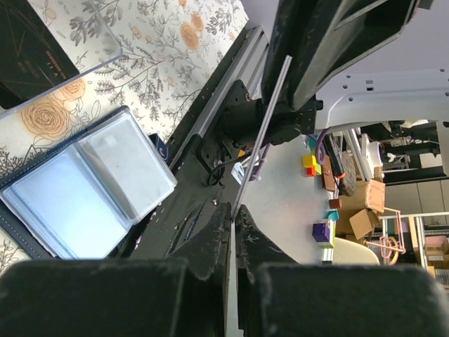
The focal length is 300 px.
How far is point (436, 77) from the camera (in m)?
0.366
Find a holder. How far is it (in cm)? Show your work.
Pixel: (84, 190)
Edge pixels: (15, 240), (158, 152)
Size in pixels = √((158 - 15)² + (240 - 152)²) = 168 px
Actual size ≈ 14.4 cm
Depth = focal length · actual size / size in pixels = 300 · 14.4 / 168 = 25.7 cm
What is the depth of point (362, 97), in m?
0.376
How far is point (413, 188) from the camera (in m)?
4.285
